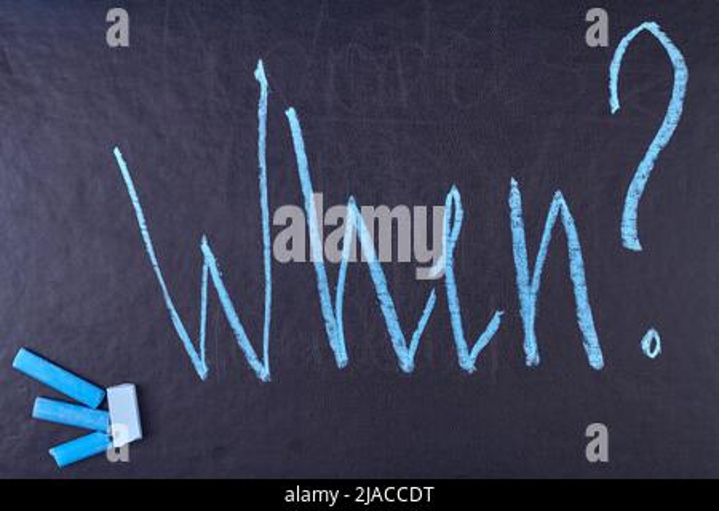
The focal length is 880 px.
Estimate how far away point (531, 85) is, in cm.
46.5
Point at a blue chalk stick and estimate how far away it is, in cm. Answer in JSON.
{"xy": [58, 379], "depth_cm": 45.6}
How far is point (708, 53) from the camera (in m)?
0.464
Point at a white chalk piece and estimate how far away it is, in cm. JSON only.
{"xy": [123, 414], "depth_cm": 45.6}
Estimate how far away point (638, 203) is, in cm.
46.2
